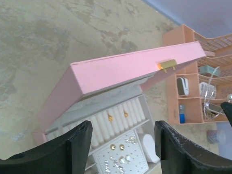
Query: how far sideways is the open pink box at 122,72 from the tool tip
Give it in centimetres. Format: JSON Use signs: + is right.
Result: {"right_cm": -0.4}
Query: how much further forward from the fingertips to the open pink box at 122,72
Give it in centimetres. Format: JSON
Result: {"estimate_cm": 4.4}
